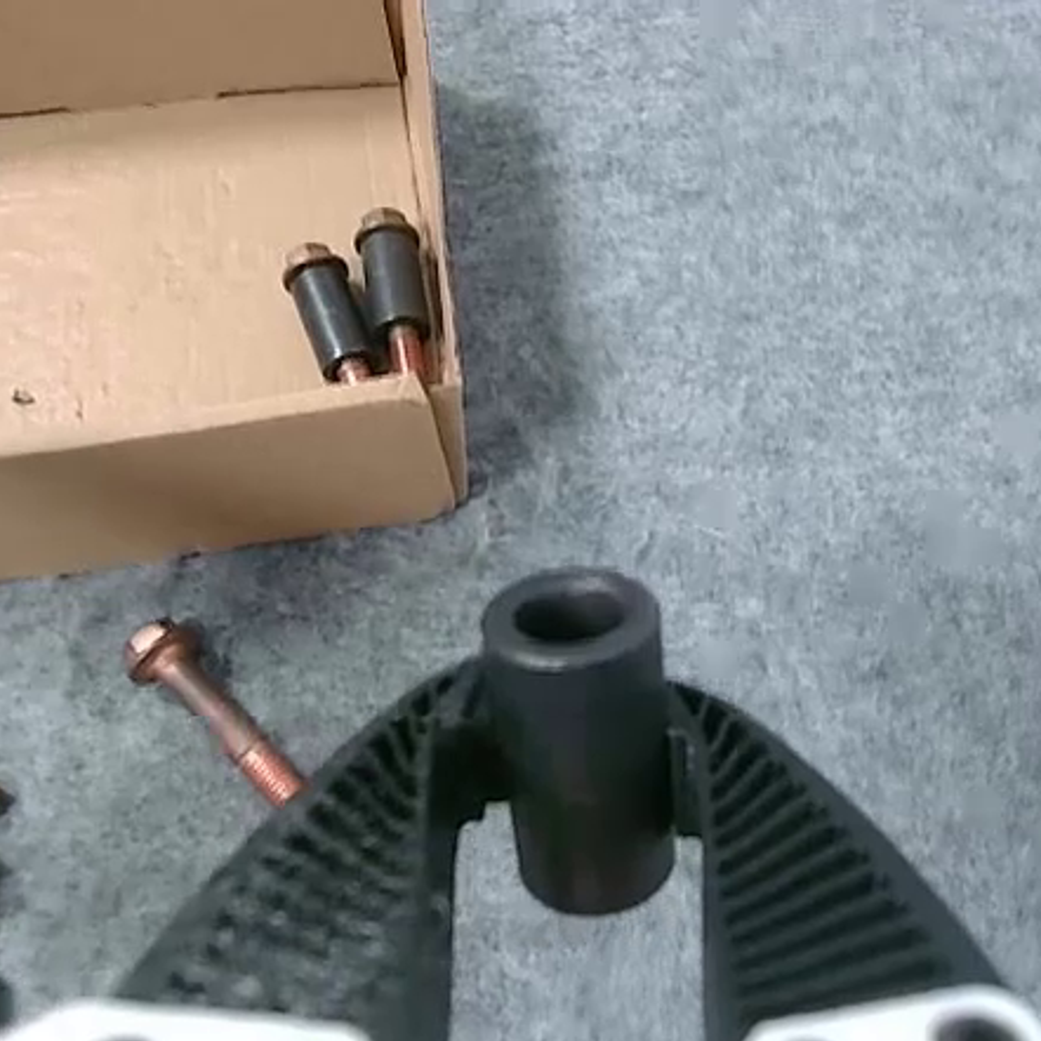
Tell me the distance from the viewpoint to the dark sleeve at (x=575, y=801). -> Approximately 0.12 m.
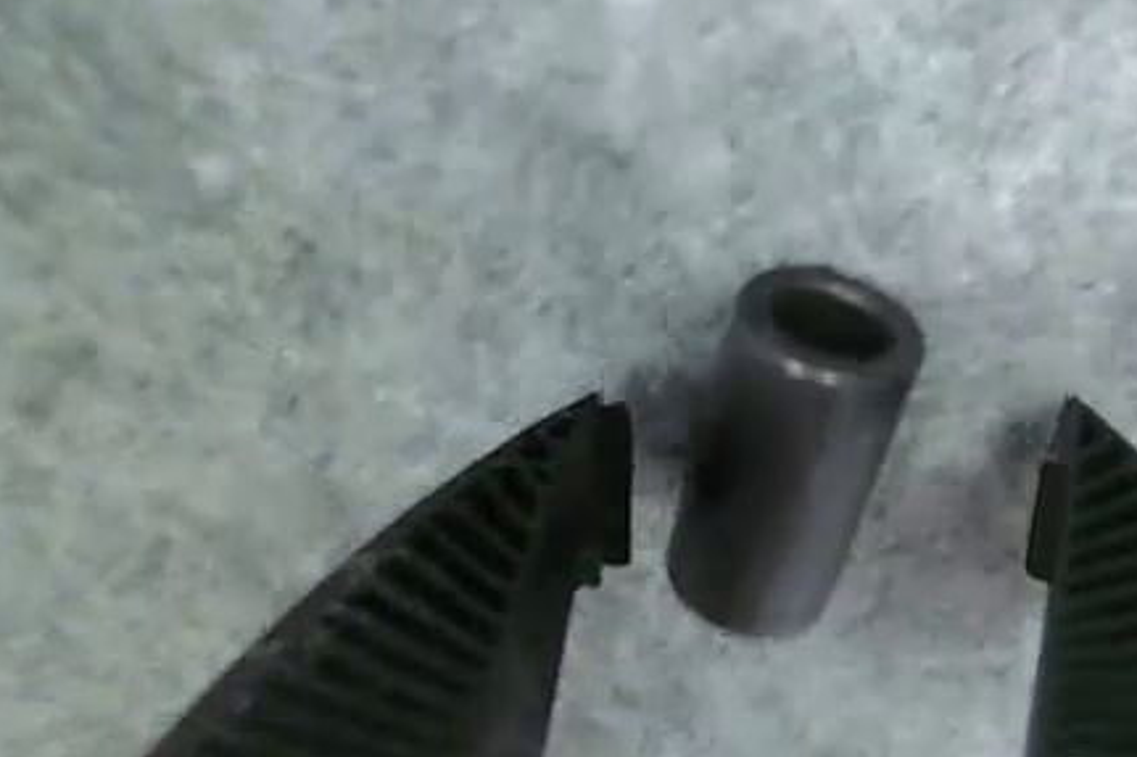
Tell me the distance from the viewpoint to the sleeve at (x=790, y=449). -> Approximately 0.10 m.
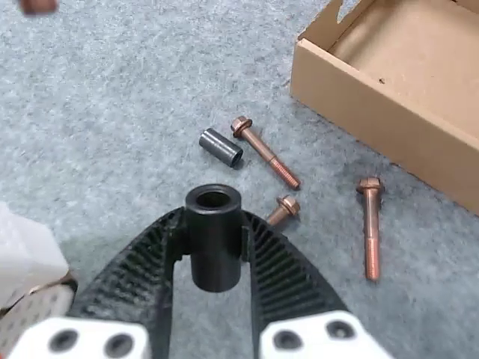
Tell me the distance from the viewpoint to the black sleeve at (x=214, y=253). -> Approximately 0.13 m.
